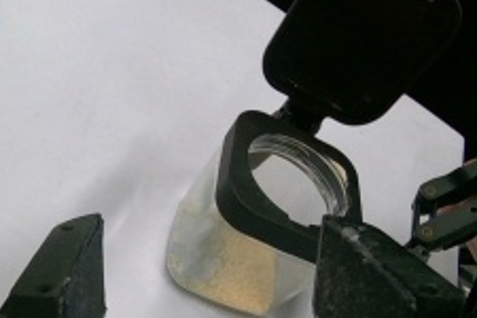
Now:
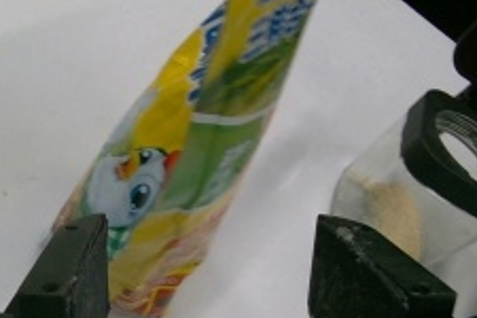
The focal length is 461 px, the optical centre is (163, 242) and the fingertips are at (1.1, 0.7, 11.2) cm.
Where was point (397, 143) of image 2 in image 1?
[215, 180]
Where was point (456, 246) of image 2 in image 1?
[293, 295]
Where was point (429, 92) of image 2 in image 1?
[242, 114]
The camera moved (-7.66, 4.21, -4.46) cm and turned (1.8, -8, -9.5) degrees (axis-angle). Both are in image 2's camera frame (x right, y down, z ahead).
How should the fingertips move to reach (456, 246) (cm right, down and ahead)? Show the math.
In image 1: (293, 295)
Lens distortion: small
Without the rotation = (293, 295) rotated by (-1.8, 8, 9.5) degrees = (354, 340)
Shift in x = 354 - 456 = -102 px
Pixels from centre = 354 - 163 = 191 px
Depth = (focal length * move right - pixels from centre * move ahead) / shift = (461 * (-7.66) - 191 * (-4.46)) / (-102) = (-3531.26 - (-851.86)) / (-102) = -2679.4 / (-102) = 26.3 cm
Right of the camera ≈ 16.9 cm
Down from the camera ≈ 0.2 cm
From the fingertips = (right, down, depth) - fingertips = (16.9, 0.2, 26.3) - (1.1, 0.7, 11.2) = (15.8, -0.5, 15.1) cm
Between the fingers? no
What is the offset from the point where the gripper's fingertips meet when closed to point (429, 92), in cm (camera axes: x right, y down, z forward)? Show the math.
In image 1: (242, 114)
Lens distortion: small
Without the rotation = (242, 114) rotated by (-1.8, 8, 9.5) degrees = (329, 146)
Shift in x = 329 - 429 = -100 px
Pixels from centre = 329 - 163 = 166 px
Depth = (focal length * move right - pixels from centre * move ahead) / shift = (461 * (-7.66) - 166 * (-4.46)) / (-100) = (-3531.26 - (-740.36)) / (-100) = -2790.9 / (-100) = 27.9 cm
Right of the camera ≈ 16.3 cm
Down from the camera ≈ -9.2 cm
From the fingertips = (right, down, depth) - fingertips = (16.3, -9.2, 27.9) - (1.1, 0.7, 11.2) = (15.2, -9.9, 16.7) cm
Between the fingers? no
